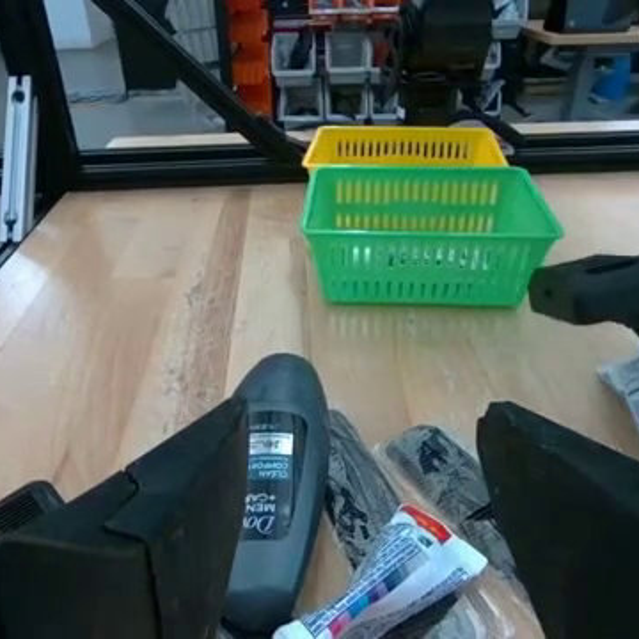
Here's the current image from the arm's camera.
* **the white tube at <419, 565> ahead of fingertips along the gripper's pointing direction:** 5.9 cm.
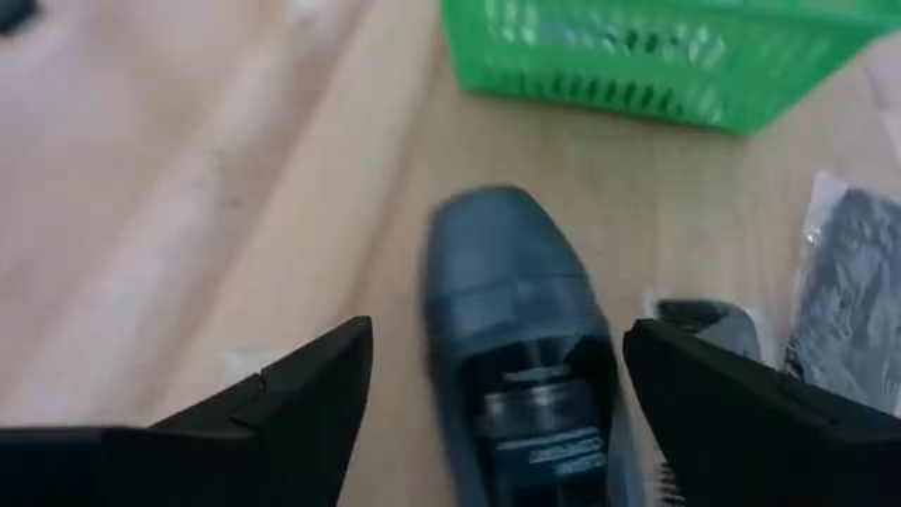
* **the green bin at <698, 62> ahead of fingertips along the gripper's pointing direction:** 7.9 cm.
